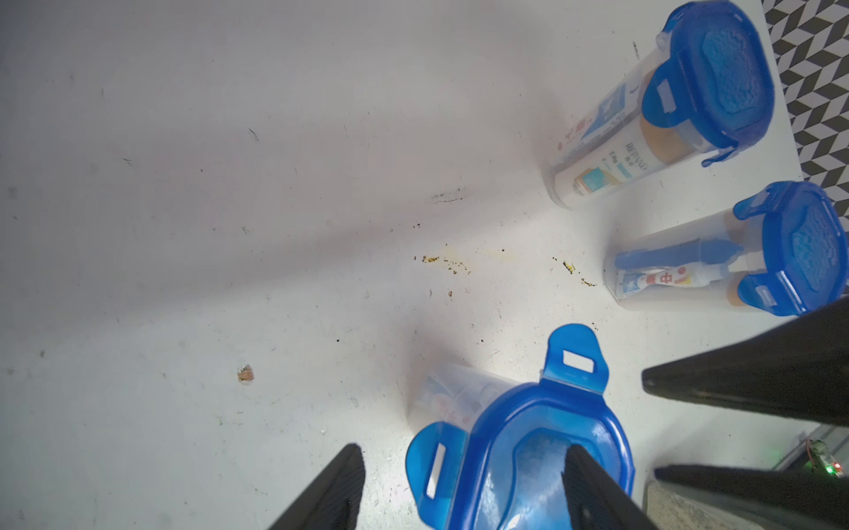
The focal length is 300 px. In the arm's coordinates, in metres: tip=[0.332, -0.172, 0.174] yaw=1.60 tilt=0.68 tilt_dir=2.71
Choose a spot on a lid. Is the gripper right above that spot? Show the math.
Lid: at (712, 87)
Going straight down, the gripper lands at: (385, 376)
Gap right in the image ≈ 0.165 m
Gap up in the image ≈ 0.168 m
Image right, in the arm's axes = (cos(yaw), sin(yaw)) = (cos(1.60), sin(1.60)) = (-0.029, 1.000)
Image up, in the arm's axes = (-sin(yaw), cos(yaw)) = (-1.000, -0.029)
Move = gap right × image right + gap up × image up = 0.165 × (-0.029, 1.000) + 0.168 × (-1.000, -0.029) = (-0.173, 0.160) m
Target = tip + move = (0.332, -0.172) + (-0.173, 0.160) = (0.159, -0.012) m
Distance to move = √((-0.173)² + 0.160²) = 0.236 m
Lined up (within 0.02 m)? 0.236 ≥ 0.02, so no
